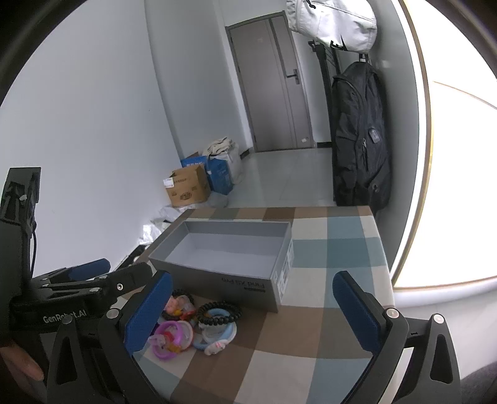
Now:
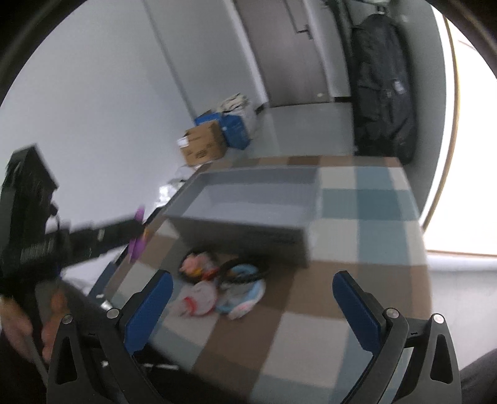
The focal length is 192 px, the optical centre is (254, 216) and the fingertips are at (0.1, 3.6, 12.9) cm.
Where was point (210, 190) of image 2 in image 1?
[191, 238]
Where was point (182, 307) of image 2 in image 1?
[162, 342]
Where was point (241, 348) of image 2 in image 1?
[216, 381]
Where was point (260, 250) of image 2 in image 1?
[234, 296]
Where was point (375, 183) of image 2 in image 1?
[346, 232]
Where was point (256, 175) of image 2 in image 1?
[233, 227]
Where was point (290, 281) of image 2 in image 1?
[261, 324]
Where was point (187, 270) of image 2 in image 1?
[168, 309]
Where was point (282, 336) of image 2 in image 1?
[254, 371]
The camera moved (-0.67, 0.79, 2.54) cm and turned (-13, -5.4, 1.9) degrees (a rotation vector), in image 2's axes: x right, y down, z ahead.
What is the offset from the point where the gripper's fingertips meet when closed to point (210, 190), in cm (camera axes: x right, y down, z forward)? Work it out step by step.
Same point in image 1: (191, 238)
Lens distortion: small
Corrected for the turn = (191, 238) rotated by (13, 5.4, -1.9) degrees = (211, 196)
Shift in y = 196 - 190 = 6 px, too small to triangulate
Depth by eye ≈ 31.0 cm
Right of the camera = (x - centre x) * depth / focal length = (210 - 254) * 31.0 / 192 = -7.1 cm
Down from the camera = (y - centre y) * depth / focal length = (190 - 216) * 31.0 / 192 = -4.2 cm
Offset = (right, down, depth) - fingertips = (-7.1, -4.2, 31.0) - (0.1, 3.6, 12.9) = (-7.2, -7.8, 18.1) cm
Would the fingertips close on that exact spot? no
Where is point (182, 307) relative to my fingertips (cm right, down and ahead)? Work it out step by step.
Same point in image 1: (162, 342)
Lens distortion: too large to triangulate
Depth by eye ≈ 19.6 cm
Right of the camera ≈ -8.4 cm
Down from the camera ≈ 10.7 cm
Offset = (right, down, depth) - fingertips = (-8.4, 10.7, 19.6) - (0.1, 3.6, 12.9) = (-8.5, 7.1, 6.7) cm
Would the fingertips close on that exact spot? no
